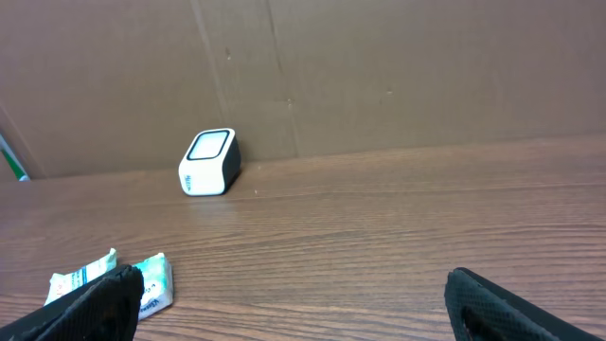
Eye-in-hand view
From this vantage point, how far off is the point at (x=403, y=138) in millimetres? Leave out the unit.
595
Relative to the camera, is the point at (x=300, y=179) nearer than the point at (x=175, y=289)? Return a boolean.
False
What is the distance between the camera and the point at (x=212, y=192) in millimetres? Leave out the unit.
560
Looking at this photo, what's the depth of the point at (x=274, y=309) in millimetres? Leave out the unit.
314
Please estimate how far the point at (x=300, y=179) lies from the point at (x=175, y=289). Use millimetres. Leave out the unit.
277
